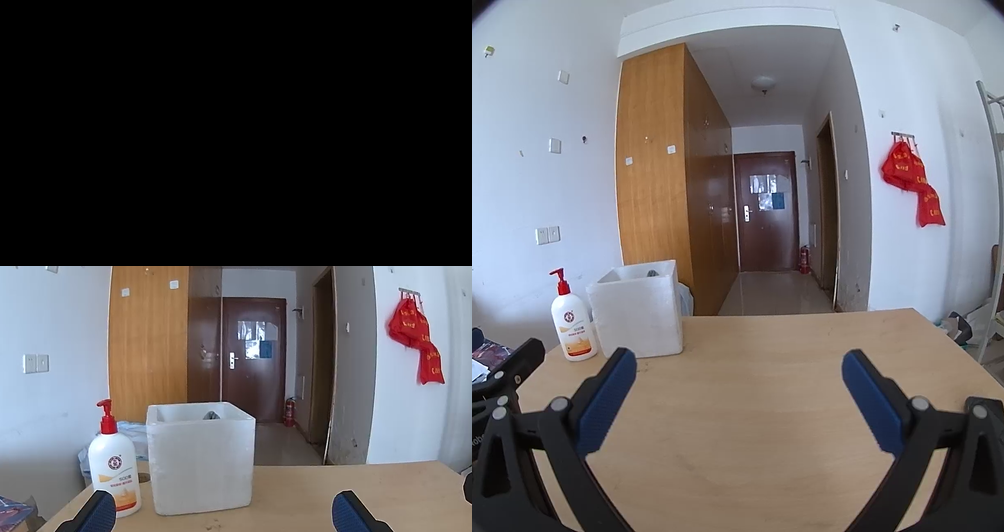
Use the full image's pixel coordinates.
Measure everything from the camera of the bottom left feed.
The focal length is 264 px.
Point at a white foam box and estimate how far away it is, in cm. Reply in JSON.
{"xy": [202, 458], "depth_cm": 40.3}
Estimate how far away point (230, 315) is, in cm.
392.4
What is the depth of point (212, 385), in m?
3.044
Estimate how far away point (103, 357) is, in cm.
164.0
